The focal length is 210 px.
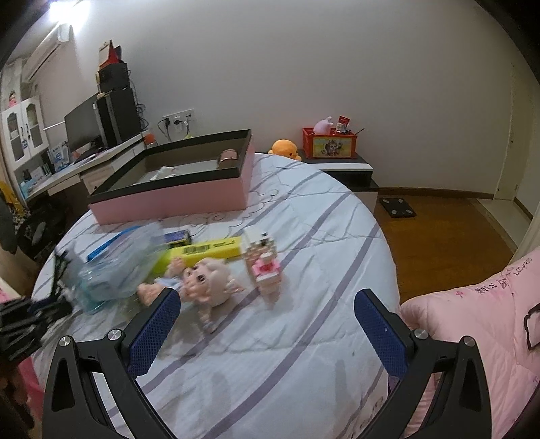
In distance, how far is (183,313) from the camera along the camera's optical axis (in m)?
0.15

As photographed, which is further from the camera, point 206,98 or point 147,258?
point 206,98

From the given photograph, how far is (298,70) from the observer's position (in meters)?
1.02

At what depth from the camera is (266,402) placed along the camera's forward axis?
96 millimetres

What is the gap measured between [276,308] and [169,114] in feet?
4.96

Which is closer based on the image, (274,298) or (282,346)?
(282,346)

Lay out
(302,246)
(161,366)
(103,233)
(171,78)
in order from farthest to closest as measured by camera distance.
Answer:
(171,78), (103,233), (302,246), (161,366)

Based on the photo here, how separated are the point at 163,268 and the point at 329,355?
0.17 m

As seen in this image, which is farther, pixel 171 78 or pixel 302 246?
pixel 171 78

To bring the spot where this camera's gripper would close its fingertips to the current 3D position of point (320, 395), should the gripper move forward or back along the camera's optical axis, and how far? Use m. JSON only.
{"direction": "back", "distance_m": 0.034}

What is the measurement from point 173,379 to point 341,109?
60.33 inches

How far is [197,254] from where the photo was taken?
193 mm

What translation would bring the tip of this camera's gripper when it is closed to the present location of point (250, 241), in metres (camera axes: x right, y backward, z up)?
(-0.013, -0.032, 0.028)

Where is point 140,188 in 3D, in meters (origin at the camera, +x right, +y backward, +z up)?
(-0.174, -0.249, 0.060)

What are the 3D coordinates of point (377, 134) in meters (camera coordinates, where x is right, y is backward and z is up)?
(0.830, -1.267, 0.720)

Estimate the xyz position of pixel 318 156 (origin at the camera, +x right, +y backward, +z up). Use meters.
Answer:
(0.322, -1.192, 0.461)

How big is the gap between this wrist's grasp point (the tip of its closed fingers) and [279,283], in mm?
43

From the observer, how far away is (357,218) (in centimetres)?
22.9

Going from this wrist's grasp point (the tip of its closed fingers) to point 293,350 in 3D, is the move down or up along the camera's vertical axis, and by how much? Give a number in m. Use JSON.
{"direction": "down", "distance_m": 0.044}

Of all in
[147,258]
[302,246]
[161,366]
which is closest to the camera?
[161,366]

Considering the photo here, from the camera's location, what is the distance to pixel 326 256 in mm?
189

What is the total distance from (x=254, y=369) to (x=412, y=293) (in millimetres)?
1101

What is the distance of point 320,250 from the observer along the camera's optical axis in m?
0.20

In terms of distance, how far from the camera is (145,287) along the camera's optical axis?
5.14 inches

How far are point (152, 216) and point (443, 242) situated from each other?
65.04 inches

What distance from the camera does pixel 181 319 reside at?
150 millimetres

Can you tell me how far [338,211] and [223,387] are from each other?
21.8cm
